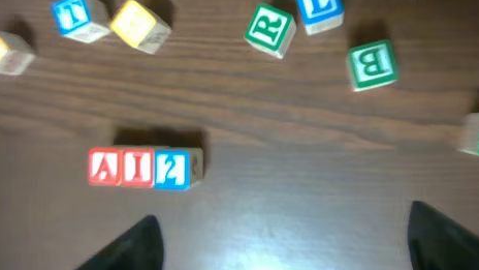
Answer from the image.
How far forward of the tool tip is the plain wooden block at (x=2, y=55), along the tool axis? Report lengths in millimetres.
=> Around 218 millimetres.
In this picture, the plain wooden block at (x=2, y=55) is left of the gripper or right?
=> Left.
